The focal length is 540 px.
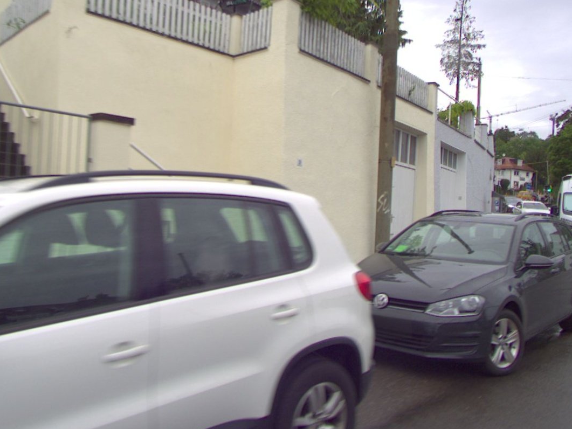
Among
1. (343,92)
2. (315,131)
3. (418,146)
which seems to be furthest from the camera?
(418,146)

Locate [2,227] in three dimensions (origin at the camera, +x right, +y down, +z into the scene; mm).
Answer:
(-1071, 47, 1923)

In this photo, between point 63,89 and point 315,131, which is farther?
point 315,131

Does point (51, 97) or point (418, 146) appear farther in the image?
point (418, 146)

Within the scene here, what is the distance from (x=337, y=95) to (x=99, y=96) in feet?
14.8

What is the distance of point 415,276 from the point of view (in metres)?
5.31

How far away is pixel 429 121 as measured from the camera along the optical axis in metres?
14.1

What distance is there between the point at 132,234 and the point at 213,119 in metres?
7.20

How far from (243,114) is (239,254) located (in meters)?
6.43

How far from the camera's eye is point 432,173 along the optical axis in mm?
14262

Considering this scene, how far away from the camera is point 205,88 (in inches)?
362

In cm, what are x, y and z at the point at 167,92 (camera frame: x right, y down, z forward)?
(-194, -192, 860)

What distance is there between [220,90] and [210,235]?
649 centimetres

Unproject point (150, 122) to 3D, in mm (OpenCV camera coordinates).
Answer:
(-2170, -1414, 8322)

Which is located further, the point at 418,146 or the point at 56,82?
the point at 418,146

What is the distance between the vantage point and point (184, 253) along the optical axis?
131 inches

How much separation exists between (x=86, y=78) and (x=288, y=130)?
3.29 meters

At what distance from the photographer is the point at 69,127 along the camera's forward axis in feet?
23.4

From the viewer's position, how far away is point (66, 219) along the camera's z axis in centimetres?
216

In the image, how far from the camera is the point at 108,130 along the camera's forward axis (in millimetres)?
6295

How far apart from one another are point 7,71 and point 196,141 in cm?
346

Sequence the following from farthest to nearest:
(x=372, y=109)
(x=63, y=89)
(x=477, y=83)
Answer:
(x=477, y=83) → (x=372, y=109) → (x=63, y=89)

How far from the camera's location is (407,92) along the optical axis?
13.2 metres
